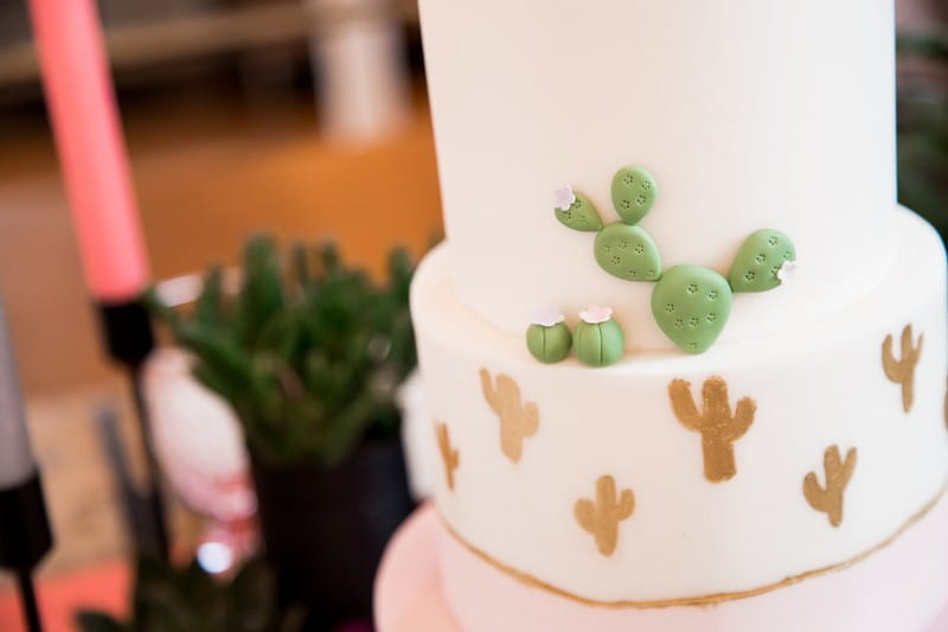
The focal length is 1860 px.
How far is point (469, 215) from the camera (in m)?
0.629
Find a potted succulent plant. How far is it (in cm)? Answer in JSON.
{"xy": [314, 408], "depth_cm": 78.5}
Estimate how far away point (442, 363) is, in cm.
64.4
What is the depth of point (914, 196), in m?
0.851
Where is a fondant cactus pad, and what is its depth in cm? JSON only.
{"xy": [692, 306], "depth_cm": 58.9}
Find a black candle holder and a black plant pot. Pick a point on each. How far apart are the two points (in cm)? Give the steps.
Black candle holder: pixel (133, 356), depth ≈ 85.0 cm
Black plant pot: pixel (332, 527), depth ≈ 80.0 cm
Difference in the image plane ≈ 11.9 cm
Depth difference = 85.0 − 80.0 = 5.0 cm
Straight-line distance = √(difference in the image plane² + depth difference²) = √(11.9² + 5.0²) = 12.9 cm
